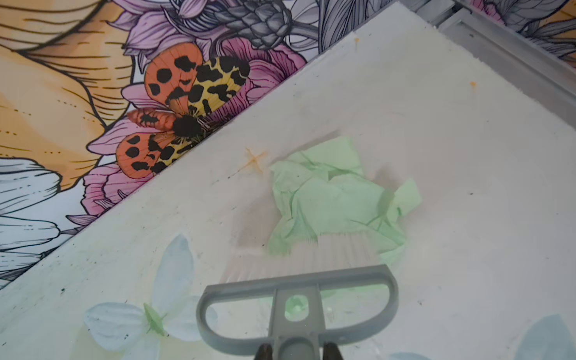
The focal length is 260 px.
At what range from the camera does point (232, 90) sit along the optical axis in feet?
0.885

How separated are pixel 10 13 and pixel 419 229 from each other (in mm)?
272

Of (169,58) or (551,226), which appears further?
(169,58)

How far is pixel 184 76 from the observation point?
0.770 ft

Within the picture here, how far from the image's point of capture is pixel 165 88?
23.2 centimetres

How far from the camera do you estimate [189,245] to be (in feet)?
0.723

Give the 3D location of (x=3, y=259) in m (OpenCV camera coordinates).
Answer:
(-0.270, 0.071, 0.253)

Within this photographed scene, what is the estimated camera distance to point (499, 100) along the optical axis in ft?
0.676

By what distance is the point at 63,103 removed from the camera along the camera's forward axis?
0.199 m

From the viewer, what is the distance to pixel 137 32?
19.6 cm

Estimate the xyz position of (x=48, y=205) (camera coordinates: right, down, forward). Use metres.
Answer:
(-0.214, 0.022, 0.242)

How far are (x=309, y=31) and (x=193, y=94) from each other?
12.7 centimetres

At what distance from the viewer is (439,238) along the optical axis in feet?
0.574

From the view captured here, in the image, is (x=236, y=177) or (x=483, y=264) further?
(x=236, y=177)

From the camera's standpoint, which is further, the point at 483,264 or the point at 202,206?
the point at 202,206

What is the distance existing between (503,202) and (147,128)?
0.951 ft

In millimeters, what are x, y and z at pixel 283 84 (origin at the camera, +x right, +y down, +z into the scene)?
(-4, -85, 266)

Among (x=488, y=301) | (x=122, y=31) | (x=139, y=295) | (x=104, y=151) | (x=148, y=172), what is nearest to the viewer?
(x=488, y=301)

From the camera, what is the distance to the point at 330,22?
0.918 ft

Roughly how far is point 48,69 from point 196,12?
10.3cm

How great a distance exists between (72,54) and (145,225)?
5.03 inches

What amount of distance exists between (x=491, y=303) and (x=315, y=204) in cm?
12.7

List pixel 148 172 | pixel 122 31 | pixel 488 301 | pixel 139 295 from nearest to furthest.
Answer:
pixel 488 301 → pixel 122 31 → pixel 139 295 → pixel 148 172
